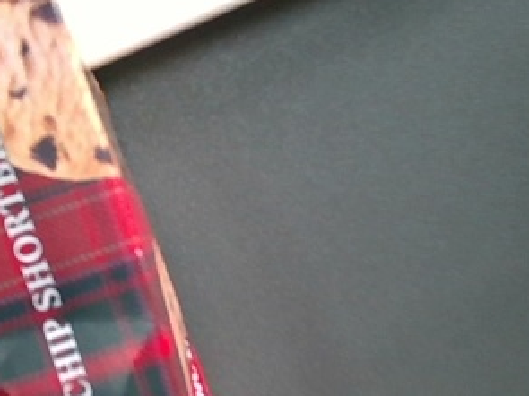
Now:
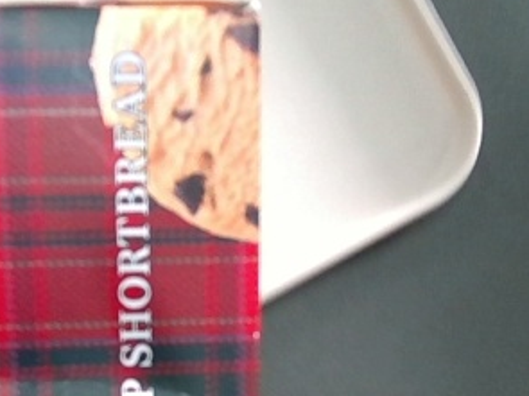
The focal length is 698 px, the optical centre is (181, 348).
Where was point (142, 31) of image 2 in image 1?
moved
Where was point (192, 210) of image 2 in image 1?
moved
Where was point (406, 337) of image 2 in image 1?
[498, 83]
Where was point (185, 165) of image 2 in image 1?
moved
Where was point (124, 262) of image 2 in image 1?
moved
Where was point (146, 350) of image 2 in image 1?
moved
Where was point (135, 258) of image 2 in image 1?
moved
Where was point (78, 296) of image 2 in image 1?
moved
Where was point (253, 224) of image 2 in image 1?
moved
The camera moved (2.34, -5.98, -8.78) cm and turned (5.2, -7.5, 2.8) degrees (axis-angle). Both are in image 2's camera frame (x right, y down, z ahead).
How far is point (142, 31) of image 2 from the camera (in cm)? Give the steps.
In image 1: it moved, so can't triangulate
Depth by eye ≈ 7.9 cm
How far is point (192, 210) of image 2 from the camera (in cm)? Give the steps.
In image 1: it moved, so can't triangulate
Depth by eye ≈ 8.2 cm
